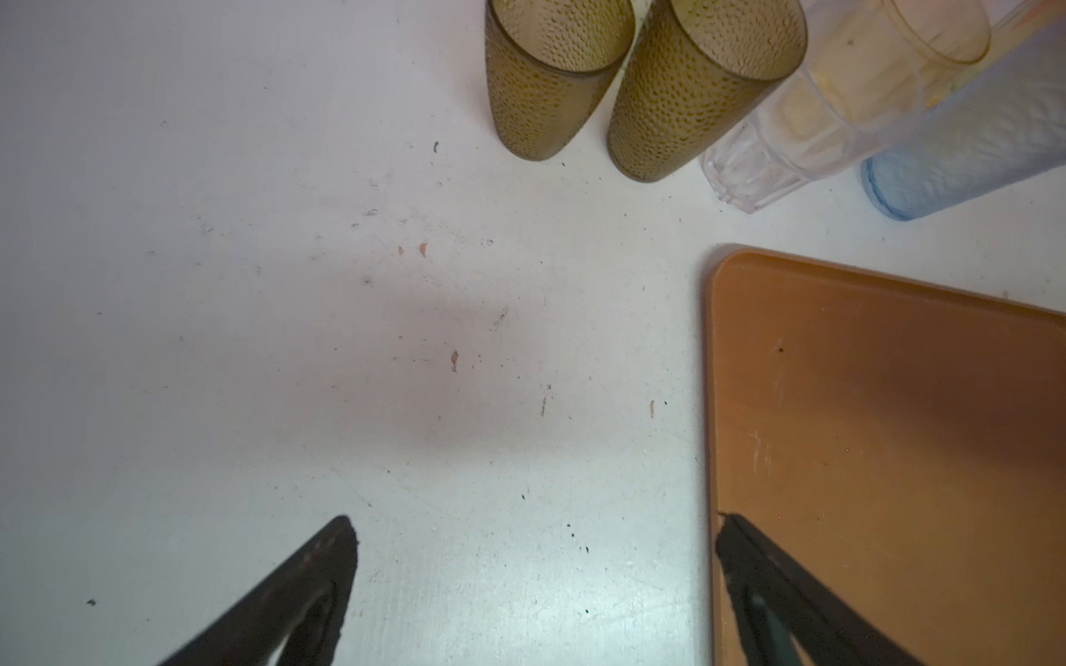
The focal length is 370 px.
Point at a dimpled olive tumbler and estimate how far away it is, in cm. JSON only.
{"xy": [557, 45], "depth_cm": 22.7}
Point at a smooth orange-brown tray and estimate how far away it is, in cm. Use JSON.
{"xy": [886, 392], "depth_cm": 26.7}
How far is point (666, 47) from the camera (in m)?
0.174
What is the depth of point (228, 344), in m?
0.186
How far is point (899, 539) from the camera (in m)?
0.245
